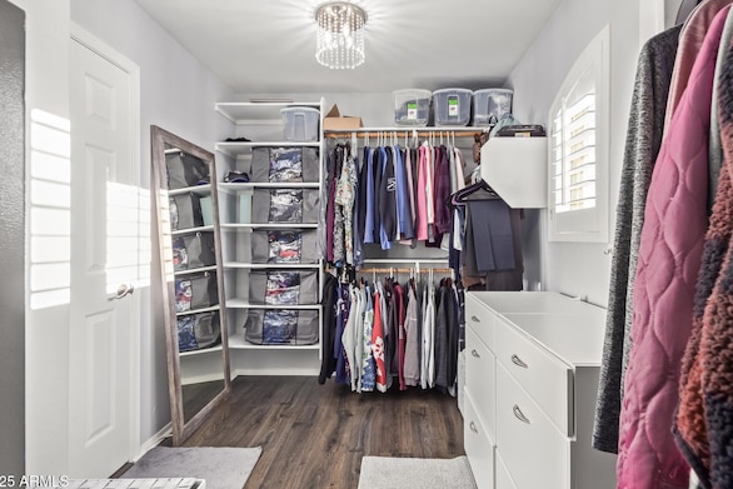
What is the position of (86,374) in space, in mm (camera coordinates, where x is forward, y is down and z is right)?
(2041, 610, -1310)

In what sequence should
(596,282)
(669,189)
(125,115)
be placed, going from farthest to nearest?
(125,115) > (596,282) > (669,189)

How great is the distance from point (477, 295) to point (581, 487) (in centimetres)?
115

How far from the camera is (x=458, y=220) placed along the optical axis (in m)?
2.86

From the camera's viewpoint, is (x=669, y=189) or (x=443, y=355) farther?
(x=443, y=355)

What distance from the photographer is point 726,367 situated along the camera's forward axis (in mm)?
305

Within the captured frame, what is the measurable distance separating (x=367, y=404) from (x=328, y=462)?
795 mm

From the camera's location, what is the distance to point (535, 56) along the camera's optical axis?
2676mm

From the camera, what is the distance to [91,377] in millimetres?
2072

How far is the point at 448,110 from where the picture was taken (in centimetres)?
327

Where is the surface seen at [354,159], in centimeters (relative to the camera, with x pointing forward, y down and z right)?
(328, -66, -9)

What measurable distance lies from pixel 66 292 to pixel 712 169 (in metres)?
1.18

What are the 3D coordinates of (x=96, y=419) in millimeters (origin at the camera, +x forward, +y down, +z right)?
(2114, 850, -1307)

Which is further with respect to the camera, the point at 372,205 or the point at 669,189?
the point at 372,205

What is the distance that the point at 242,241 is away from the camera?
3816 millimetres

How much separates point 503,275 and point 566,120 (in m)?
0.91

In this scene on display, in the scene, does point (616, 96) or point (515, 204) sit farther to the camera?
point (515, 204)

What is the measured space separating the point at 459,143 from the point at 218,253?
214 cm

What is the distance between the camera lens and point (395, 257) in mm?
3658

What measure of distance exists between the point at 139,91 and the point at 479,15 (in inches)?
77.6

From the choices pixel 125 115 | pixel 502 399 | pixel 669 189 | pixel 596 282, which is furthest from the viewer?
pixel 125 115

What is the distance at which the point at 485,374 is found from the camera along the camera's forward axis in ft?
5.87

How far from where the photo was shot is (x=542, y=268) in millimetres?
2521
